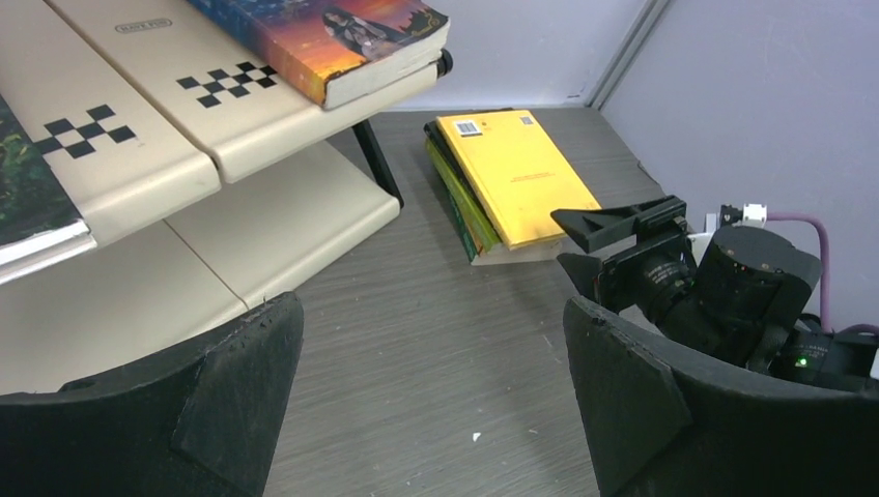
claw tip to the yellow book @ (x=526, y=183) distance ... 17.1 inches
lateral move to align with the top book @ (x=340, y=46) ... left by 3.0 inches
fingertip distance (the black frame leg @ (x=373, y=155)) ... 17.7 inches
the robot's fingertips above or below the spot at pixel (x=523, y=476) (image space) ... above
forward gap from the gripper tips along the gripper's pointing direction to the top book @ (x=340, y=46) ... 10.5 inches
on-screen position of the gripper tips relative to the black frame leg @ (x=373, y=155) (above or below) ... below
